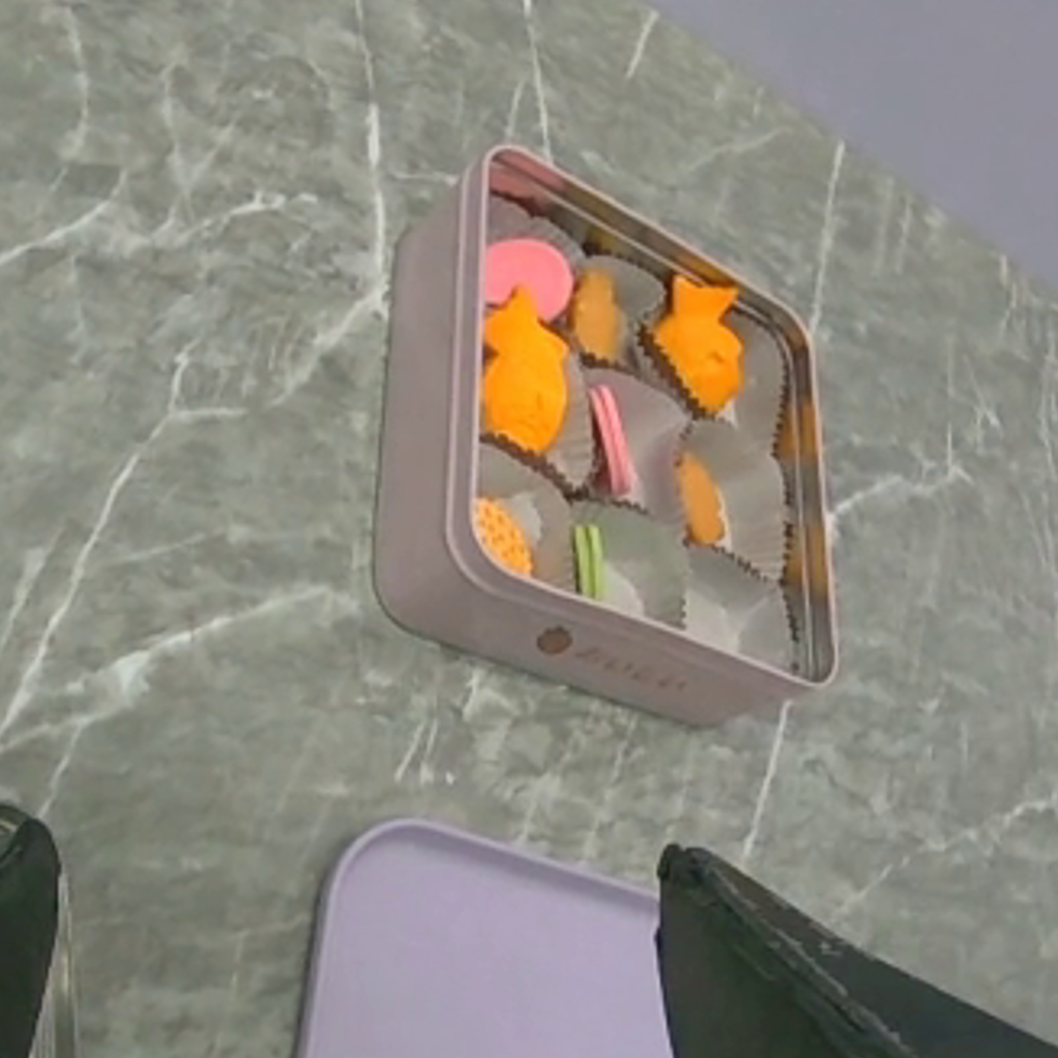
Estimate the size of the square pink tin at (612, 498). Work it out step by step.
Physical span ~ 19.7 cm
Endpoints: (598, 690), (633, 215)
Apparent span = sqrt((633 - 598)**2 + (690 - 215)**2) = 476 px
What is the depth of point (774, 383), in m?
0.563
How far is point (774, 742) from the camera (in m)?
0.553
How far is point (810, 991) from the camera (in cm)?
9.8
